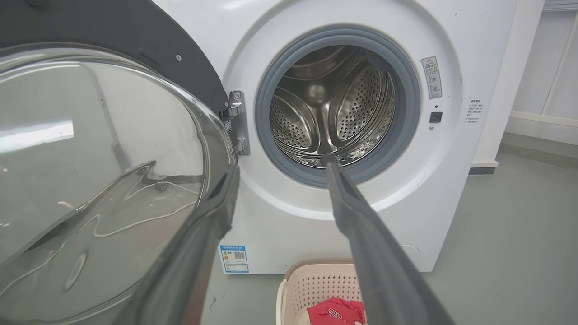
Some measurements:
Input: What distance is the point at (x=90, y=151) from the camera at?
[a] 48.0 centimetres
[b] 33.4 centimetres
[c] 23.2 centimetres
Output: [c] 23.2 centimetres
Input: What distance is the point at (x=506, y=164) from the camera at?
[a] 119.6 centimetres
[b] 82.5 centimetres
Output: [a] 119.6 centimetres
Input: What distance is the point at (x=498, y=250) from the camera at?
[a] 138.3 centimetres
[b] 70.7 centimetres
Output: [b] 70.7 centimetres
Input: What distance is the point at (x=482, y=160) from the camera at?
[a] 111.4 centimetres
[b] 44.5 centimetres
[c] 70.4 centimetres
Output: [a] 111.4 centimetres
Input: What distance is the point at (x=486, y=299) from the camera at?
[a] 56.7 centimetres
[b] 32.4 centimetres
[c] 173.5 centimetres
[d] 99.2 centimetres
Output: [a] 56.7 centimetres
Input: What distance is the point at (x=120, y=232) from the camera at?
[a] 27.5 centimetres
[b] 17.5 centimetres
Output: [a] 27.5 centimetres
